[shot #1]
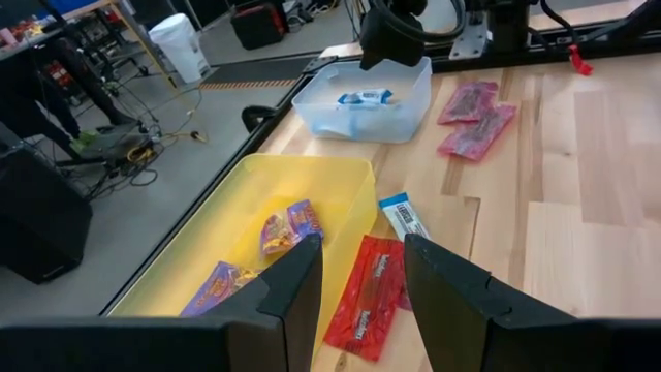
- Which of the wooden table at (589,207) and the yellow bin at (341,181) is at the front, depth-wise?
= wooden table
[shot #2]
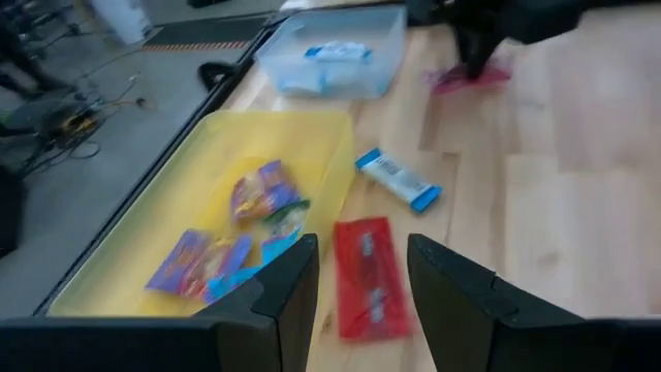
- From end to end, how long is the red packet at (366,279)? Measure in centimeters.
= 10.6
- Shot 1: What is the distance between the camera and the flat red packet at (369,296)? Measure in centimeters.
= 29.8
